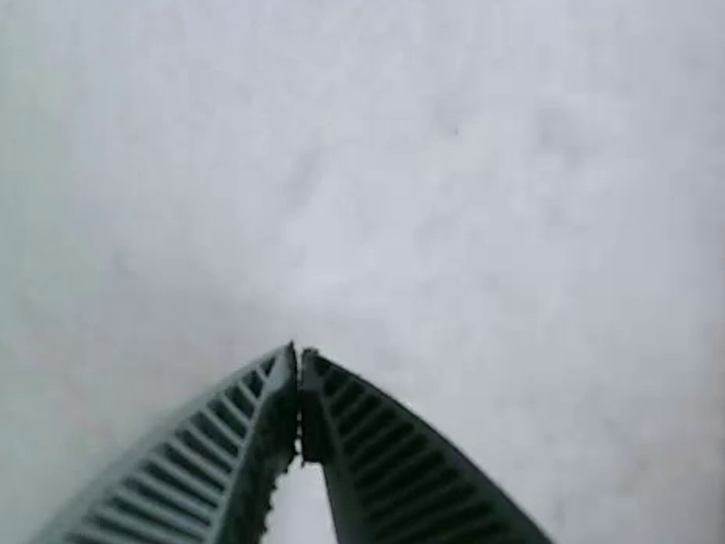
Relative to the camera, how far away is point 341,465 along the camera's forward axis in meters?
0.101

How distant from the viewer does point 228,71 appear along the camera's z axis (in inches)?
5.54

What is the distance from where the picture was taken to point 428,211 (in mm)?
140

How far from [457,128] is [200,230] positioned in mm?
55

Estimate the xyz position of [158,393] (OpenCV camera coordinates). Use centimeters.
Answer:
(-4.0, 2.4, 13.8)

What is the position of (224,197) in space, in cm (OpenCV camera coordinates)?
(-2.8, -1.5, 14.0)

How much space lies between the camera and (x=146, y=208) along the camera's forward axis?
0.139m

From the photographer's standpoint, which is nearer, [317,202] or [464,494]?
[464,494]

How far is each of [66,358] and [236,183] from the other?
48mm

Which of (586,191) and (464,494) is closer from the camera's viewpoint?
(464,494)

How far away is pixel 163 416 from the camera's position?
13.8cm

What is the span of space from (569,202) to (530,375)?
35 mm

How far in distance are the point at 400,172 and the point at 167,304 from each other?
0.174 ft

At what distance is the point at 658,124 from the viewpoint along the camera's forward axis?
14.2cm

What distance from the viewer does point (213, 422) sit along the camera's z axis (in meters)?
0.107

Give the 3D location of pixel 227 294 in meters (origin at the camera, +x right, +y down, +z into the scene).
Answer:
(-0.027, 0.004, 0.139)

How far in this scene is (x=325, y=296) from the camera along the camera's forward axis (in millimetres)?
139

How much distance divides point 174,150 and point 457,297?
64 mm

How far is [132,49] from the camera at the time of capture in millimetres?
141

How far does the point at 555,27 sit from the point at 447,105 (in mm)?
27
